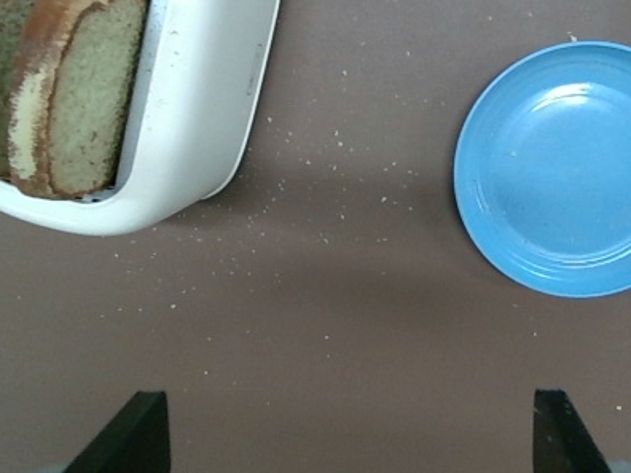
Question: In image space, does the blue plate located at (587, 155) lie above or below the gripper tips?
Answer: above

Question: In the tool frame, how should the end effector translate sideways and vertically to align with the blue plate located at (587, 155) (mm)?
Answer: 163 to the right, 45 up

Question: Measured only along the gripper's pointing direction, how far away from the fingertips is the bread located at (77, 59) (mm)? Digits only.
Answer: 117

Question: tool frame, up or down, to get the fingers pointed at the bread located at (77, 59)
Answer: up

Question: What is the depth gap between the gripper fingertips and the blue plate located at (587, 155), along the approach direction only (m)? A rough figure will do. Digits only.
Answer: 0.33

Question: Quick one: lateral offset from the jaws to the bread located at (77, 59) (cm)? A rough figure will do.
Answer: 13 to the left

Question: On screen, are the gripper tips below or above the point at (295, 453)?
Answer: above

